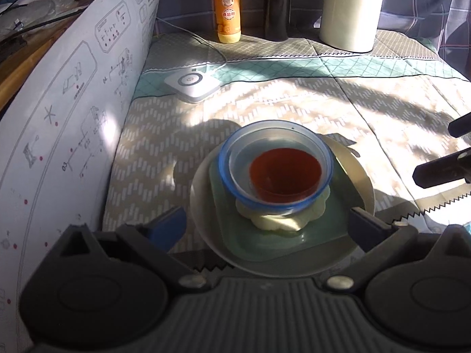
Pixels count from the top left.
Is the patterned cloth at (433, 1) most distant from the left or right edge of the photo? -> left
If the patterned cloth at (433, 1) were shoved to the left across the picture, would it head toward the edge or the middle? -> the middle
